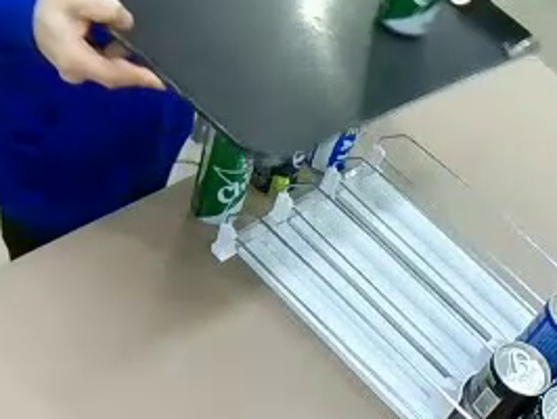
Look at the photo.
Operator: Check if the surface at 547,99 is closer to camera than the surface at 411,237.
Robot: no
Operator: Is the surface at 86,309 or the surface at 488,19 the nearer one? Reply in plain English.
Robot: The surface at 86,309, I think.
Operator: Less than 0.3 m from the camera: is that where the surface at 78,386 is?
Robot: no
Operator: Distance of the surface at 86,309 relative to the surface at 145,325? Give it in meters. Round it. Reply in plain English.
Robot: It comes to 0.06 m.
